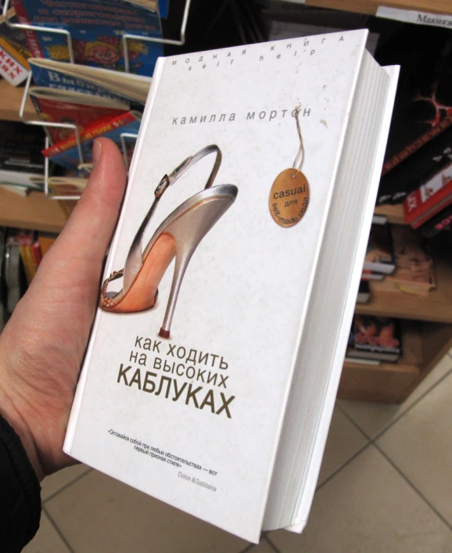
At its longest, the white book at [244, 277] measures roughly 19.5 centimetres.
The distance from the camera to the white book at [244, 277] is 25.7 centimetres.
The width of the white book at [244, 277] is 10.0 centimetres.
